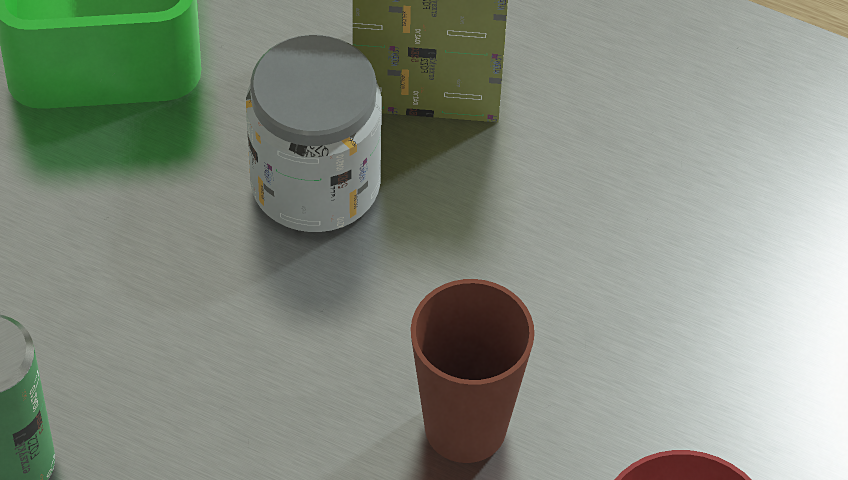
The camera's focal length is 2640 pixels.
Based on this photo, what's the distance between pixel x=255, y=267 and the jar at x=314, y=133?
Answer:
I get 0.12m.
Looking at this photo, what's the depth of the cup at x=470, y=348?
Answer:
The camera is 1.59m from the cup at x=470, y=348.
Is pixel x=255, y=267 less than 3.9m away from where the picture was taken? Answer yes or no.
Answer:
Yes.
is the camera less than 1m away from the jar at x=314, y=133
Answer yes or no.
Answer:
No.
